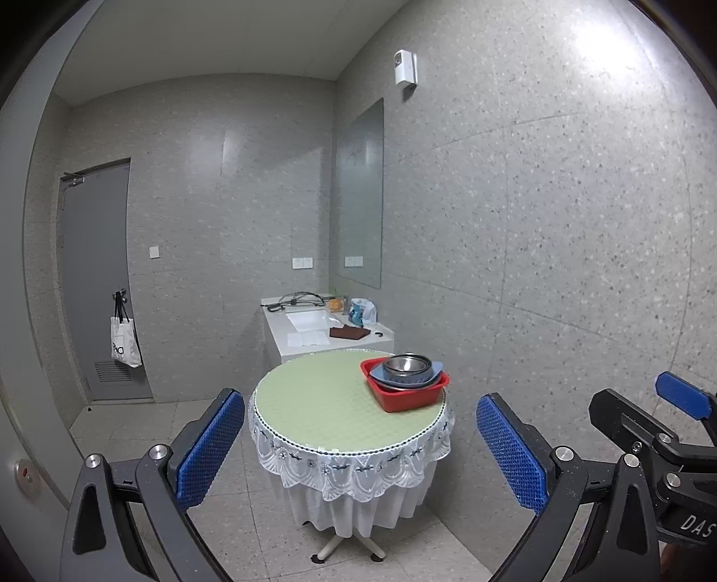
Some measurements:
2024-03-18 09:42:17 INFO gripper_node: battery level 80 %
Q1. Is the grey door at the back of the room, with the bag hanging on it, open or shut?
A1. Shut

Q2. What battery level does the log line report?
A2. The log line reports a battery level of 80 %.

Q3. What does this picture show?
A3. A grey-walled washroom with a cloth-covered round table holding a red tub of stacked dishes, seen between blue-padded gripper jaws, with a sink counter, a mirror and a door behind.

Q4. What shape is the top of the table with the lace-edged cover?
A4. The tabletop is round.

Q5. When you look at this picture and think about how far things are from the camera, which would you say is nearer, the brown cloth near (348, 333) or the blue plate near (435, 371)?
A5. the blue plate

Q6. What's the depth to the red tub near (410, 396) in m?
A6. around 0.71 metres

